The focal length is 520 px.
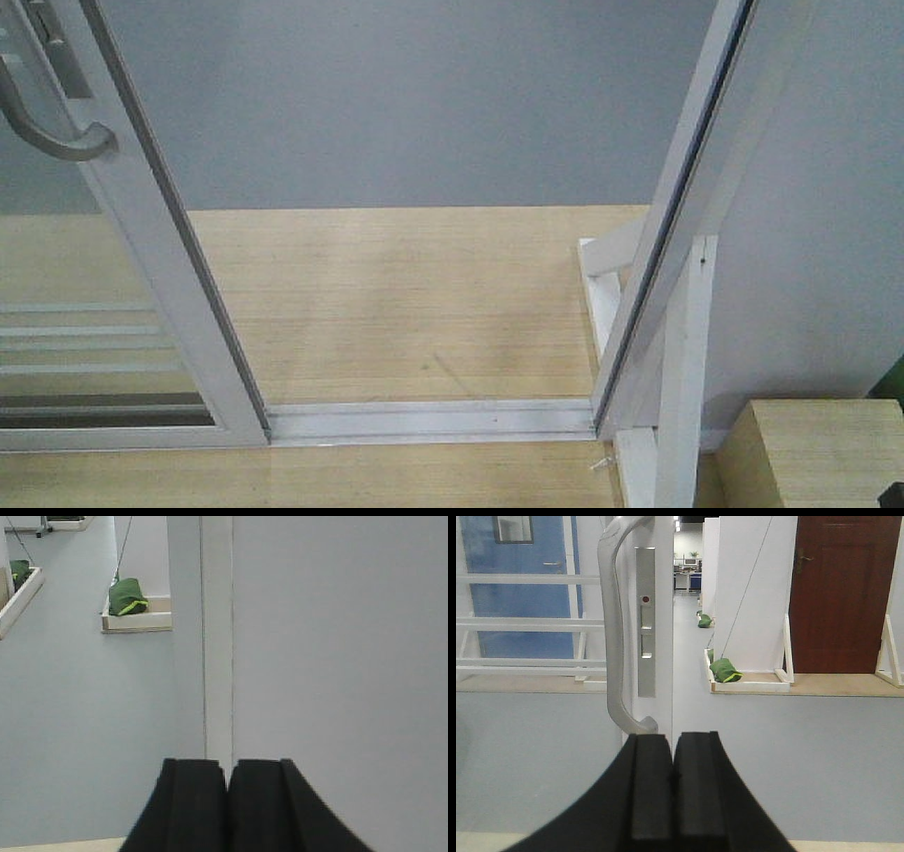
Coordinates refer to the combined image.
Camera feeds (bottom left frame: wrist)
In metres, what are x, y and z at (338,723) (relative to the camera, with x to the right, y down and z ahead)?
(0.132, 0.046, 0.606)

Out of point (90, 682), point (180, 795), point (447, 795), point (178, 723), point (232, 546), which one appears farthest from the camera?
point (90, 682)

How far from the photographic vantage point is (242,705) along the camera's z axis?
577mm

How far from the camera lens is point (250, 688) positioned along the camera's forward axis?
56.9 cm

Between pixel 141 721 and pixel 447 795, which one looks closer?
pixel 447 795

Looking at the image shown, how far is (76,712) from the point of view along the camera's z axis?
2.065 m

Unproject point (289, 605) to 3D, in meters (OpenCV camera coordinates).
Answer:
(0.067, -0.080, 0.530)

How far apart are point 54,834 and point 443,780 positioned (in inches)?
44.65

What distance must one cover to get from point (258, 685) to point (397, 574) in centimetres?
18.5

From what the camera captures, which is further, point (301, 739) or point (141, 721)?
point (141, 721)

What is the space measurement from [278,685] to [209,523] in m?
0.195

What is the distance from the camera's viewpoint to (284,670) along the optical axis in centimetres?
56.4

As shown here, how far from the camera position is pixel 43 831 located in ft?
4.846

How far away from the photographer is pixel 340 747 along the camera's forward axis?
0.621 meters

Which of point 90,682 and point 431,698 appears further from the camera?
point 90,682

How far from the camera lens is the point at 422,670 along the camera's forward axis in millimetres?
586

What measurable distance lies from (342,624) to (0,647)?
2517mm

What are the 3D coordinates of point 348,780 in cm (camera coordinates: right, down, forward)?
(15.1, 11.8, 64.4)

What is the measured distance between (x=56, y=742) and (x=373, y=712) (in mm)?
1496

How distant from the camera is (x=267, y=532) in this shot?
492 mm

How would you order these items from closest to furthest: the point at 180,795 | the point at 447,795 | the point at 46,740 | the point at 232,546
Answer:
the point at 180,795, the point at 232,546, the point at 447,795, the point at 46,740

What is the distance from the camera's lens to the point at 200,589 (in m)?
0.493

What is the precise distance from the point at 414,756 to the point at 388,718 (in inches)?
2.65
